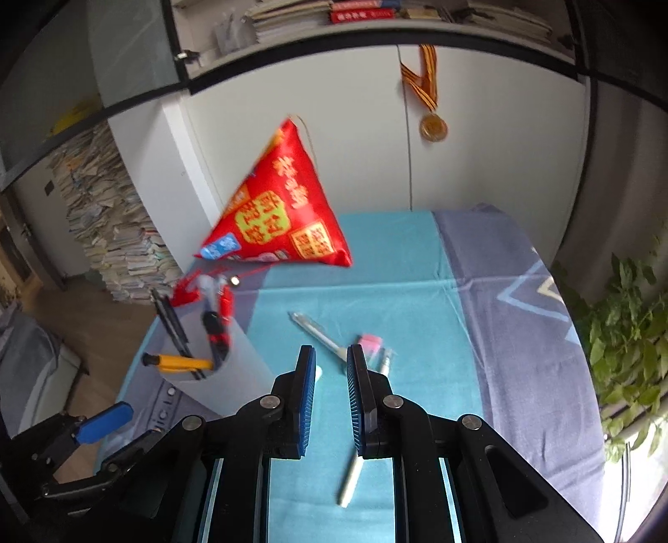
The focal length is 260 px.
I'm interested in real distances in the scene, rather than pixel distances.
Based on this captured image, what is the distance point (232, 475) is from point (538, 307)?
33.5 cm

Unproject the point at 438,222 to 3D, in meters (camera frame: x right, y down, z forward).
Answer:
(0.169, -0.081, 0.392)

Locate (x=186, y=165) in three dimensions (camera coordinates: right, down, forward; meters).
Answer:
(-0.379, -0.280, 0.550)

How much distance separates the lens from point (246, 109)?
49.9 cm

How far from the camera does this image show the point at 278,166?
0.29 metres

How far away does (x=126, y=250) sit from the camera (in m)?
0.93

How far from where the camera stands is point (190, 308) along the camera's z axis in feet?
1.10

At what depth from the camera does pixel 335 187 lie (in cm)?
62.7

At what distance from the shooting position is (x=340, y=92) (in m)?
0.46

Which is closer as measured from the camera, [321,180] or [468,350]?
[468,350]

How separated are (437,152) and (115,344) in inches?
64.94

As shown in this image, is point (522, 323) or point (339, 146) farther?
point (339, 146)

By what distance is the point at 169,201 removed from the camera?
24.47 inches

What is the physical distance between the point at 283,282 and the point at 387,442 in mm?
293

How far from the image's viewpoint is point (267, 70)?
432mm

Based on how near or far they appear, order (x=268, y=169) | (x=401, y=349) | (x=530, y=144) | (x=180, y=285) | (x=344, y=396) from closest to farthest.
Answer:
(x=344, y=396) < (x=401, y=349) < (x=268, y=169) < (x=180, y=285) < (x=530, y=144)

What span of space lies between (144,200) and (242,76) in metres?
0.47

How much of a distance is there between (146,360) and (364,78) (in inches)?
23.21

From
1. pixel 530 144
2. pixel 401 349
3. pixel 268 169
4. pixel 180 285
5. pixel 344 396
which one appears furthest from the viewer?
pixel 530 144

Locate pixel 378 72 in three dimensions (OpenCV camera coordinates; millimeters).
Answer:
(93, -422, 420)

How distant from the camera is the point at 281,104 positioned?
1.604ft

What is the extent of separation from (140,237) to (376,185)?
95.5 centimetres

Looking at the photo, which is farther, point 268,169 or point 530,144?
point 530,144
